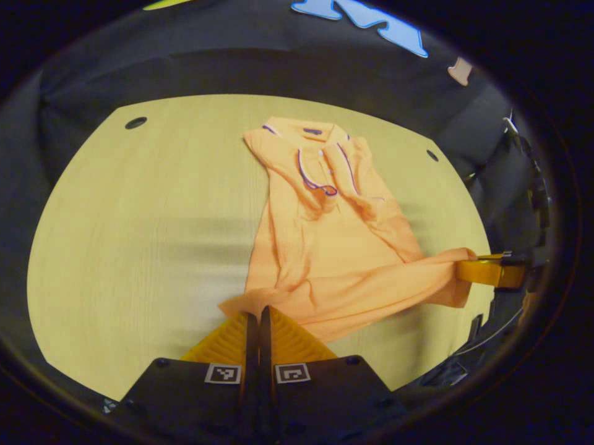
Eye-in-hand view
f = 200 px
Question: Which is at a greater distance from the camera, the surface at (218, 101) or the orange polo shirt at (332, 241)? Tell me briefly.
Answer: It's the surface at (218, 101).

Question: What's the range from the camera to the pale wooden table at (140, 235)? A rough figure will do. Tell me briefly.
Answer: That's 208 mm.

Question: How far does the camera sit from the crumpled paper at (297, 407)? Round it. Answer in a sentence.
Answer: I don't see the crumpled paper anywhere in the frame.

